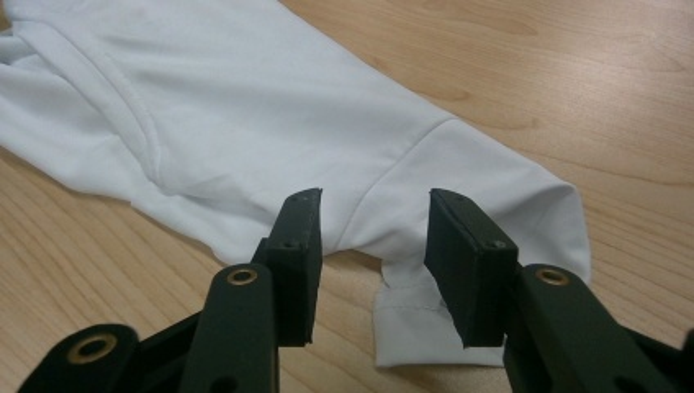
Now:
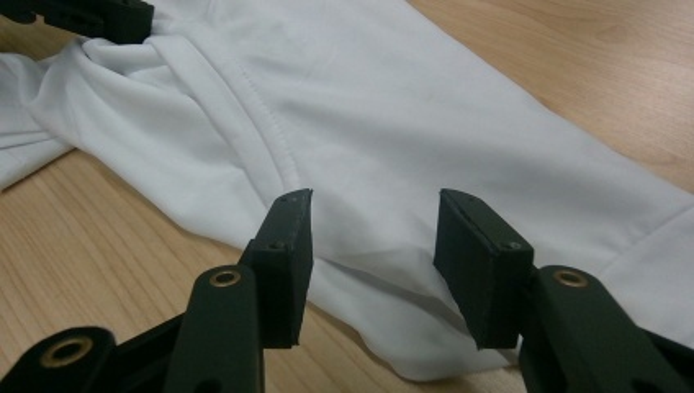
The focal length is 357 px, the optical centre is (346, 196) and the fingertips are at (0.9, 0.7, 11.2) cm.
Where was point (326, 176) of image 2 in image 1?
[180, 130]
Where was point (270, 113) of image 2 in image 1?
[131, 84]
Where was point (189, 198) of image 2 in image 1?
[72, 163]
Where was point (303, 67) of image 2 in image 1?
[156, 42]
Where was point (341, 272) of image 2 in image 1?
[194, 203]
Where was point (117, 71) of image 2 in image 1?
[2, 62]
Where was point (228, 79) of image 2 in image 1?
[93, 59]
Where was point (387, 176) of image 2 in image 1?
[236, 131]
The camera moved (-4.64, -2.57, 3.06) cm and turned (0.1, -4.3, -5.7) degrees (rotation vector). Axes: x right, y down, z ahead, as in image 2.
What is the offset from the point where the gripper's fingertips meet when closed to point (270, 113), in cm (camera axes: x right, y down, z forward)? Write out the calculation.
In image 1: (131, 84)
Lens distortion: small
Without the rotation = (131, 84) rotated by (-0.1, 4.3, 5.7) degrees = (178, 70)
Parallax in x = 178 - 270 = -92 px
Pixels from centre = 178 - 346 = -168 px
Depth = (focal length * move right - pixels from centre * move ahead) / parallax = (357 * (-4.64) - (-168) * 3.06) / (-92) = (-1656.48 - (-514.08)) / (-92) = -1142.4 / (-92) = 12.4 cm
Right of the camera = (x - centre x) * depth / focal length = (270 - 346) * 12.4 / 357 = -2.6 cm
Down from the camera = (y - centre y) * depth / focal length = (113 - 196) * 12.4 / 357 = -2.9 cm
Offset = (right, down, depth) - fingertips = (-2.6, -2.9, 12.4) - (0.9, 0.7, 11.2) = (-3.5, -3.6, 1.2) cm
If I closed now, would that point be between the fingertips? no
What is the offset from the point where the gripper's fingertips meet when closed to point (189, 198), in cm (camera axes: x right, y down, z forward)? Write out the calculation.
In image 1: (72, 163)
Lens distortion: small
Without the rotation = (72, 163) rotated by (-0.1, 4.3, 5.7) degrees = (117, 141)
Parallax in x = 117 - 189 = -72 px
Pixels from centre = 117 - 346 = -229 px
Depth = (focal length * move right - pixels from centre * move ahead) / parallax = (357 * (-4.64) - (-229) * 3.06) / (-72) = (-1656.48 - (-700.74)) / (-72) = -955.74 / (-72) = 13.3 cm
Right of the camera = (x - centre x) * depth / focal length = (189 - 346) * 13.3 / 357 = -5.8 cm
Down from the camera = (y - centre y) * depth / focal length = (198 - 196) * 13.3 / 357 = 0.1 cm
Offset = (right, down, depth) - fingertips = (-5.8, 0.1, 13.3) - (0.9, 0.7, 11.2) = (-6.7, -0.6, 2.1) cm
If I closed now, would that point be between the fingertips? no
